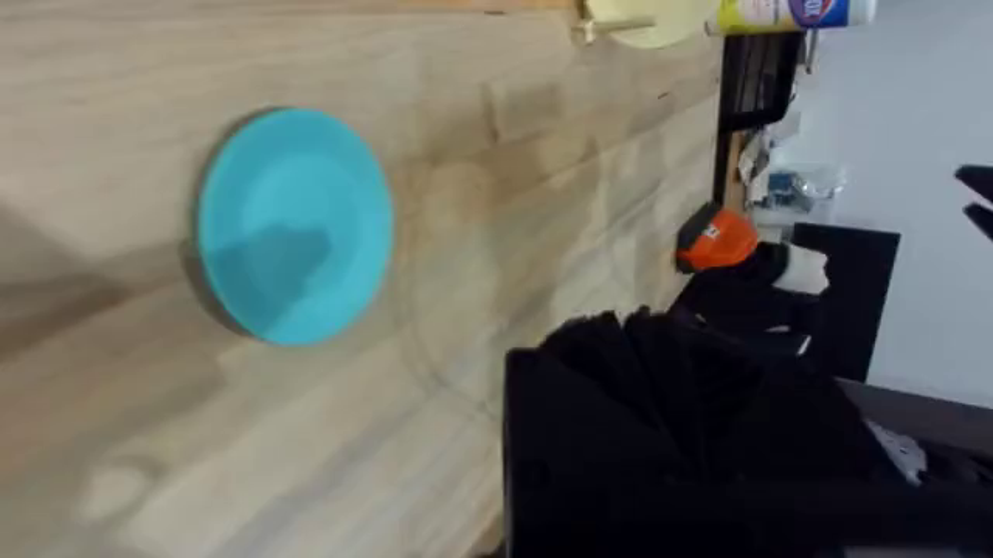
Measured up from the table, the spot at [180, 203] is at 0 millimetres.
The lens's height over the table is 235 millimetres.
